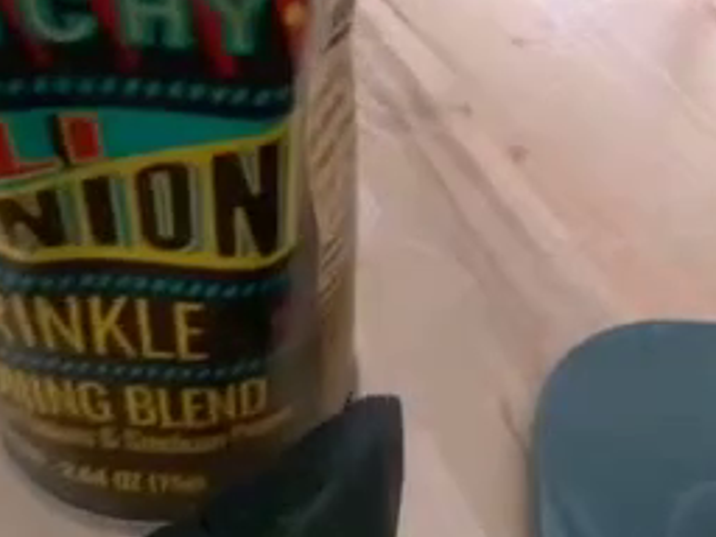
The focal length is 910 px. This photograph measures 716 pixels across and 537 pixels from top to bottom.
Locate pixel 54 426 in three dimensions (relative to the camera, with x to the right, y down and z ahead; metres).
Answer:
(-0.033, 0.018, 0.110)

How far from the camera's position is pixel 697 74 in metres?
0.20

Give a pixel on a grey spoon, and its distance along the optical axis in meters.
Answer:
(706, 518), 0.117 meters

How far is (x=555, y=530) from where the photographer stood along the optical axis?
4.60 inches

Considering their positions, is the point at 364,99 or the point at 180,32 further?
the point at 364,99

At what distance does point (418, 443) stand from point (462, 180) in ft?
0.20

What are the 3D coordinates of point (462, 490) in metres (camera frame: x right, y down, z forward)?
(0.015, 0.031, 0.127)

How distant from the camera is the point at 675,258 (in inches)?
6.35

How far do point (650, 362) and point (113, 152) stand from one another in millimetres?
88

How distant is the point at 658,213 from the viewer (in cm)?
17.0

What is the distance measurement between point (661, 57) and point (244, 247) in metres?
0.15

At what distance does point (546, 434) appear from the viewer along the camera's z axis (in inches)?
5.03

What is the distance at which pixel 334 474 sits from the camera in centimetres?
8.2

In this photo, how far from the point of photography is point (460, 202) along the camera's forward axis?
16.9 centimetres

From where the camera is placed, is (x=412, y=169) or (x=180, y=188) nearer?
(x=180, y=188)

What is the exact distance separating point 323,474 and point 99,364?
0.102 ft

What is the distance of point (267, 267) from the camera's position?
95 millimetres
